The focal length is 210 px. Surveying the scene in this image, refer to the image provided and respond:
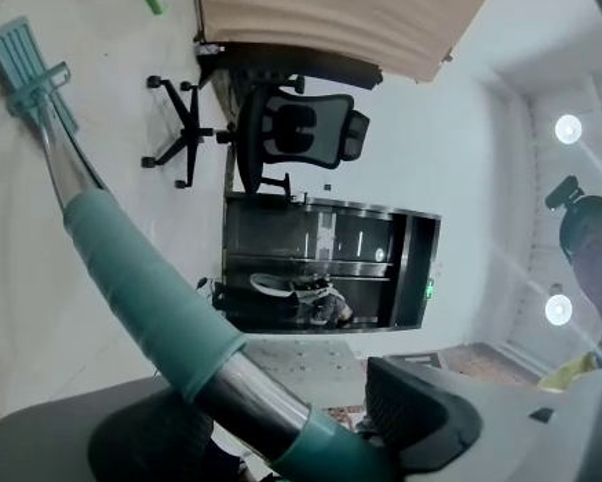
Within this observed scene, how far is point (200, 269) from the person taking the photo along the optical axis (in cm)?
169.9

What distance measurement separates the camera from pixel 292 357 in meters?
2.286

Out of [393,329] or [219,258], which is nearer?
[219,258]

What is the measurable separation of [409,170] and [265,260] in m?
2.410

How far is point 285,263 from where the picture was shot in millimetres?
2792

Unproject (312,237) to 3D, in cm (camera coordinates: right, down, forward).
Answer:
(15.0, -4.8, 281.4)

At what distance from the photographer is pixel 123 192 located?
66.3 cm

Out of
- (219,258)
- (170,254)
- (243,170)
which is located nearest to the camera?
(243,170)

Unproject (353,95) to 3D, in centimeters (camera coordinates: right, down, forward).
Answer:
(71.4, -199.3, 253.1)

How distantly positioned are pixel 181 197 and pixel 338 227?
2.066m

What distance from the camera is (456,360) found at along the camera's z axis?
2.881m

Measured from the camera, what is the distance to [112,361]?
539 millimetres

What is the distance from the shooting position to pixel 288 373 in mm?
1984

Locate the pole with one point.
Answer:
[150,307]

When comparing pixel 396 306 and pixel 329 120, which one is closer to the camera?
pixel 329 120

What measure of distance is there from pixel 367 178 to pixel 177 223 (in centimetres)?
233.7

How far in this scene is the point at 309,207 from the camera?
9.046 ft

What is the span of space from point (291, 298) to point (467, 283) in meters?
3.293
